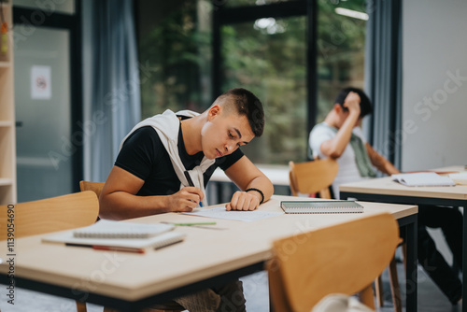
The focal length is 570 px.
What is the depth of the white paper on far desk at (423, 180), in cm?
259.0
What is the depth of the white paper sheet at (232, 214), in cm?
184.1
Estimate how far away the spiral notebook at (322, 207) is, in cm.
190.9
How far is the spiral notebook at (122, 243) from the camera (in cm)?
131.2
